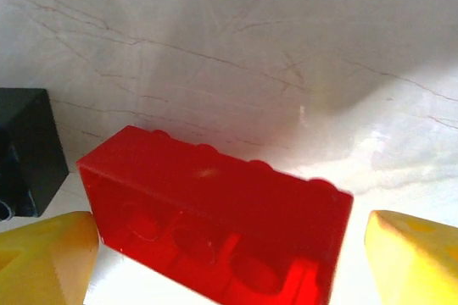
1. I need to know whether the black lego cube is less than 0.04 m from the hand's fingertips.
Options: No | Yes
No
